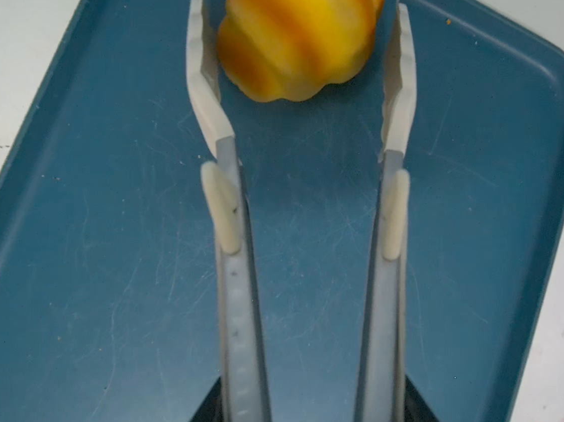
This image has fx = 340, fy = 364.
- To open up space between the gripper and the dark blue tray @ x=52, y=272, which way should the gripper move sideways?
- Right
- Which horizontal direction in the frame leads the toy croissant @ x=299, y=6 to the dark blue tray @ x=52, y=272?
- Left
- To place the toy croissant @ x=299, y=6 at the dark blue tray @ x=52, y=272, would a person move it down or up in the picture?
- Down
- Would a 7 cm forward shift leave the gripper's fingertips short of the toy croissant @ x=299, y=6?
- Yes
